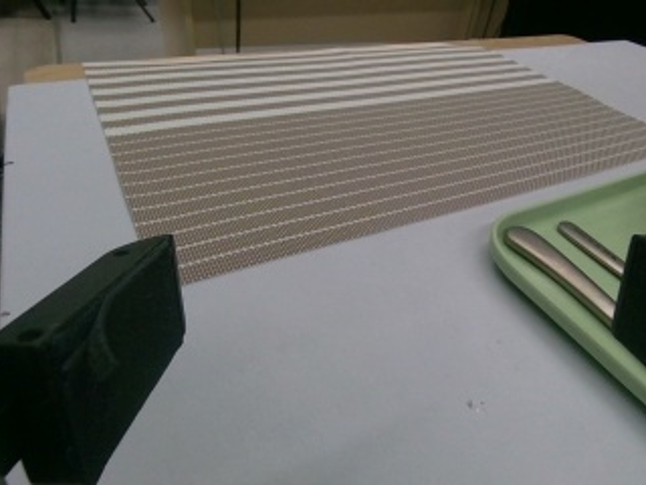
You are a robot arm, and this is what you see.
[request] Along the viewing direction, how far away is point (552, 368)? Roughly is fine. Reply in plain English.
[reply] From the lens, point (552, 368) is about 18 cm away.
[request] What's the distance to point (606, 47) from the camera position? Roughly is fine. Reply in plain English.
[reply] Point (606, 47) is at a depth of 61 cm.
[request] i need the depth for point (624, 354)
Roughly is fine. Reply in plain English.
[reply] The depth of point (624, 354) is 18 cm.
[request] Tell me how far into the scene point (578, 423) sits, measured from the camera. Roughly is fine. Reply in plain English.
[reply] Point (578, 423) is at a depth of 16 cm.
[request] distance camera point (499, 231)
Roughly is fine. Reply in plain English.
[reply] Looking through the camera, point (499, 231) is about 23 cm away.
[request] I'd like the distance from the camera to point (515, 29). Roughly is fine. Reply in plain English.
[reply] The camera is separated from point (515, 29) by 154 cm.
